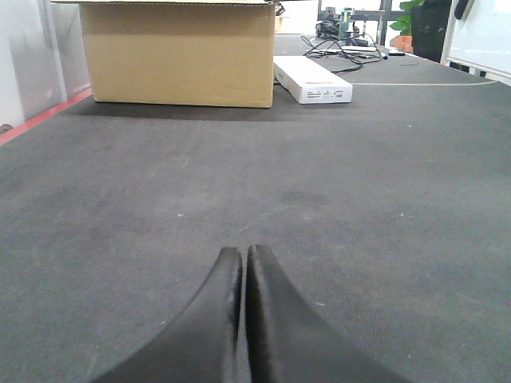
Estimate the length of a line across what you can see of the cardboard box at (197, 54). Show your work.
Actual size ≈ 44.5 cm
Endpoints: (86, 54), (273, 54)
Apparent size = 273 - 86 = 187 px
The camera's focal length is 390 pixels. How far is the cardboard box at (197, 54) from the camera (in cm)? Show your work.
Depth = focal length * actual size / apparent size = 390 * 44.5 / 187 = 92.8 cm
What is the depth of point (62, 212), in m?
0.497
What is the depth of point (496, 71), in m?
1.384
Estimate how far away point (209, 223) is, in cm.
47.5
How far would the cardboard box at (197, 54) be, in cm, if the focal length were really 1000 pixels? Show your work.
Depth = focal length * actual size / apparent size = 1000 * 44.5 / 187 = 238.0 cm
